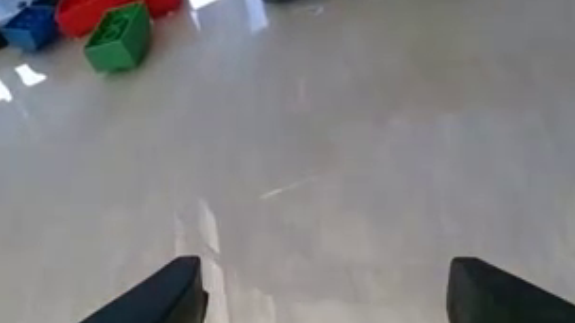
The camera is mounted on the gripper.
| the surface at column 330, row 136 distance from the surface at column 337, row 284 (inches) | 3 |
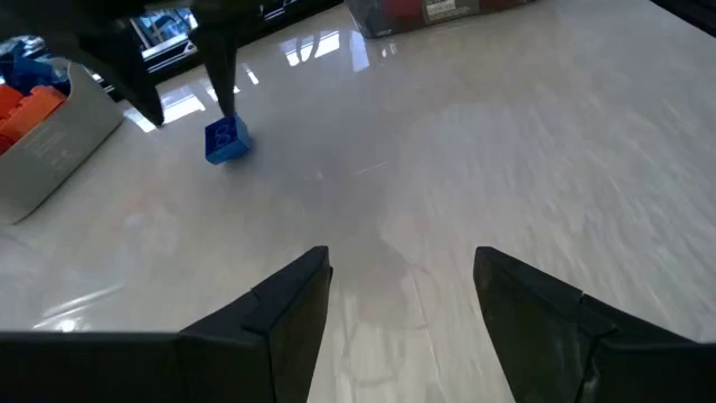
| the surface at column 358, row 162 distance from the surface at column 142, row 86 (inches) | 7 |
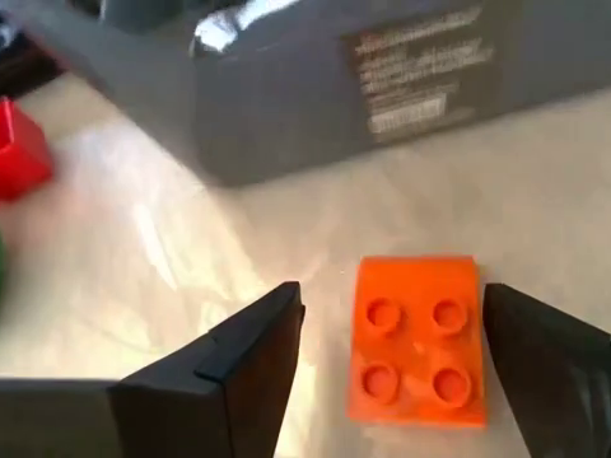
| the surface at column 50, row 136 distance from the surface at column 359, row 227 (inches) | 6 |
